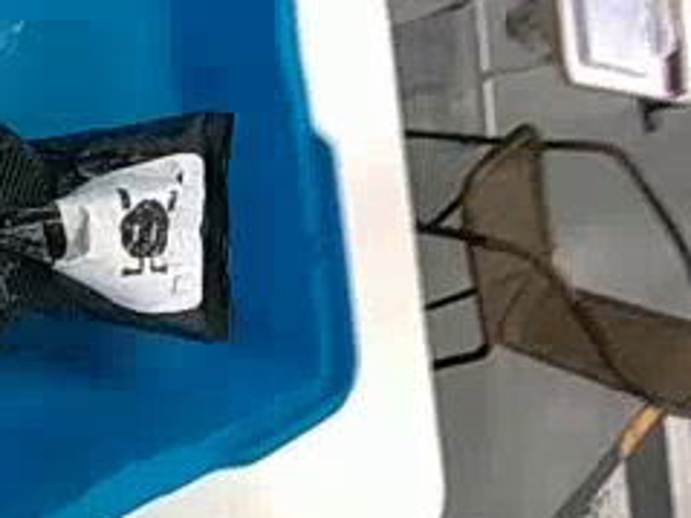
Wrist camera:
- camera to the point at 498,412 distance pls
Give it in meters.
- approx. 2.46 meters
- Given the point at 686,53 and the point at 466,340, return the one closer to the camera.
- the point at 686,53
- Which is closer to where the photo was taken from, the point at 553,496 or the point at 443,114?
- the point at 443,114
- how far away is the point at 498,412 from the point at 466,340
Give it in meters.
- approx. 0.41 meters
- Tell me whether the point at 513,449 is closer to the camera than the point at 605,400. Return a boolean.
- true
